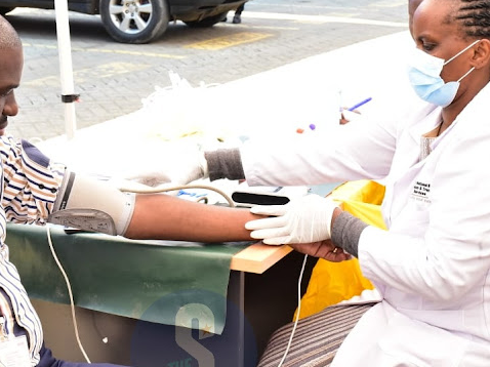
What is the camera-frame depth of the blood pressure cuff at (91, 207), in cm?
224.6
